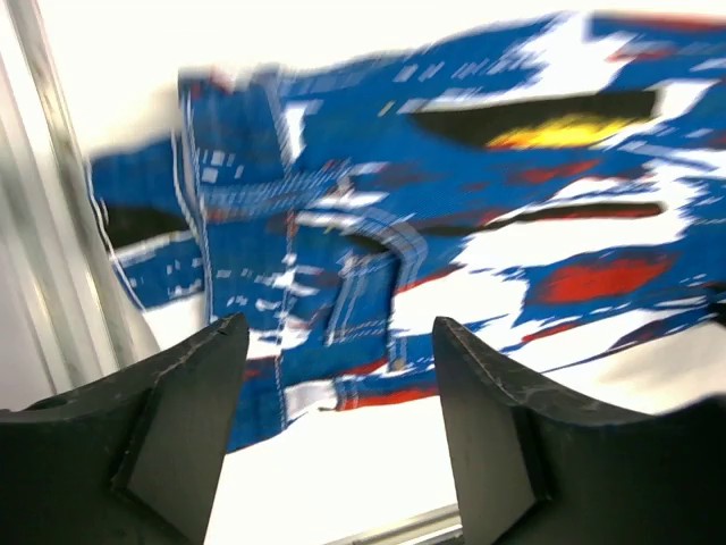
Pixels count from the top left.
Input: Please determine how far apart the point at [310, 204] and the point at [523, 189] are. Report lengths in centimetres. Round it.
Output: 13 centimetres
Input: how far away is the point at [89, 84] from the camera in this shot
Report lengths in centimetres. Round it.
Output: 20 centimetres
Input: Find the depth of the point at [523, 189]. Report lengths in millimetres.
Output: 260 millimetres
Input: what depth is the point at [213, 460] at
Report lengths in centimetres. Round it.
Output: 12 centimetres
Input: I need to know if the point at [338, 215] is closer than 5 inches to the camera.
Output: no
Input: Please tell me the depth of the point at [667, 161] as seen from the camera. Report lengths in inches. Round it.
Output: 11 inches
